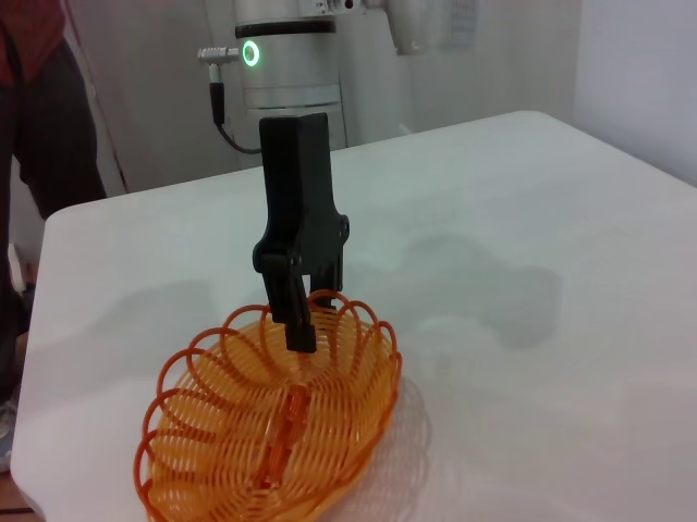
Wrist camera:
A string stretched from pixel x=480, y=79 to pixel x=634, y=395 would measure 0.805 meters.
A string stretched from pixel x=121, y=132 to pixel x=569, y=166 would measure 1.498 meters.
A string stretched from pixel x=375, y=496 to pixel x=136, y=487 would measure 0.132 meters.
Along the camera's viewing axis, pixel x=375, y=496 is 0.366 meters out.
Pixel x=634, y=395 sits 0.419 meters from the camera.
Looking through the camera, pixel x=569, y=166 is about 0.713 meters away.
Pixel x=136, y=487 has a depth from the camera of 0.370 meters.
